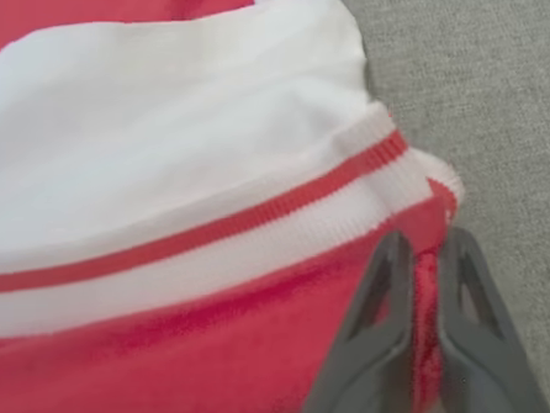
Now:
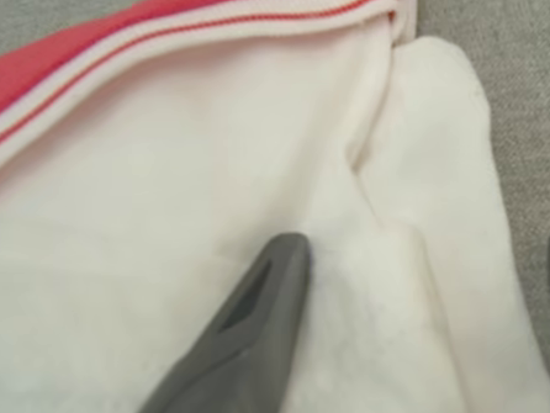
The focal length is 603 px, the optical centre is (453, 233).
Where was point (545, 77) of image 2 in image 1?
out of view
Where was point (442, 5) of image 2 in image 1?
out of view
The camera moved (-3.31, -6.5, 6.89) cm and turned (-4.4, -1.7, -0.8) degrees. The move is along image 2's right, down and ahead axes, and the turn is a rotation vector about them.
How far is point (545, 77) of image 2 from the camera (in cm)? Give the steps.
Match in image 1: out of view, so can't triangulate
Estimated depth ≈ 12.6 cm
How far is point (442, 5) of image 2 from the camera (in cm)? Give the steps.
Match in image 1: out of view, so can't triangulate
Estimated depth ≈ 14.4 cm
